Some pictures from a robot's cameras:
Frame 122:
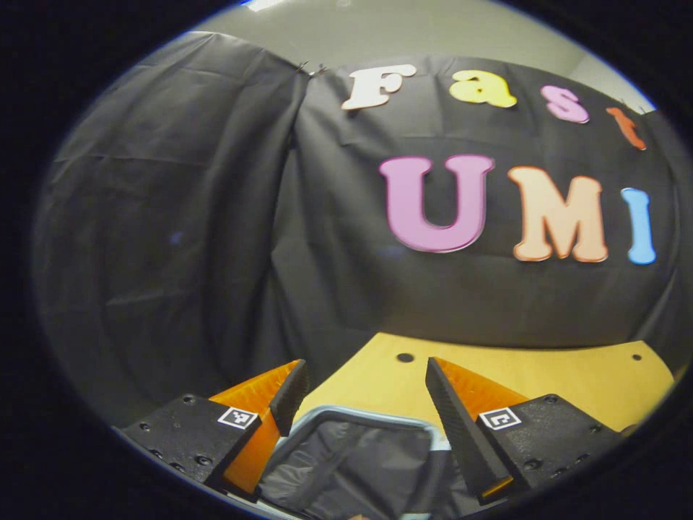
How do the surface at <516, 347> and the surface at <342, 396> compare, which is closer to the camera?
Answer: The surface at <342, 396>.
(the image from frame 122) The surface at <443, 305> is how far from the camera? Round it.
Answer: About 62 centimeters.
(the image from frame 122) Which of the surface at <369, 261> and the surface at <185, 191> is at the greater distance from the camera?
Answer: The surface at <369, 261>.
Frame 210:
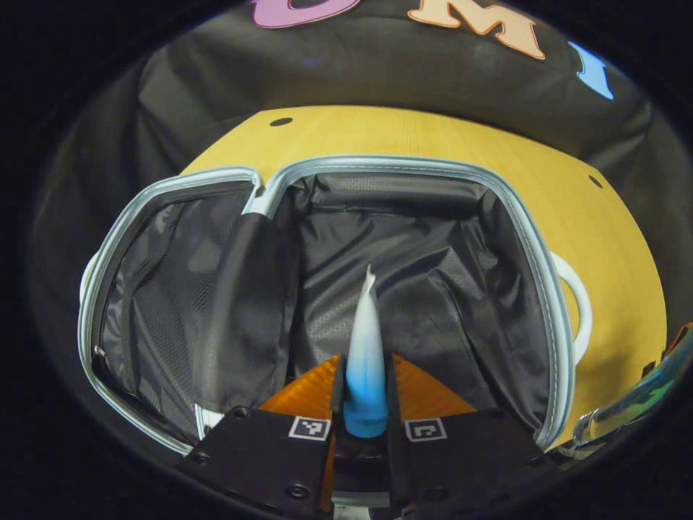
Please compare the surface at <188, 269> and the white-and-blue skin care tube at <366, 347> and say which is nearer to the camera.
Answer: The white-and-blue skin care tube at <366, 347>.
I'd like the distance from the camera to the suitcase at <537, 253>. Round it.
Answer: About 13 centimeters.
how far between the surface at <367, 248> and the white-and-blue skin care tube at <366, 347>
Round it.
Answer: About 11 centimeters.
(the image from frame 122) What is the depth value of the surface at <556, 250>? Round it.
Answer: About 44 centimeters.
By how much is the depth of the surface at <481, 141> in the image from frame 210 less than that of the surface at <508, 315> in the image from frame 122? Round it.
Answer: 17 centimeters.
